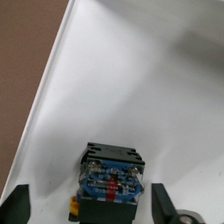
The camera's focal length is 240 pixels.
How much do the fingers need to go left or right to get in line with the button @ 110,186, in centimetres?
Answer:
1.3 cm right.
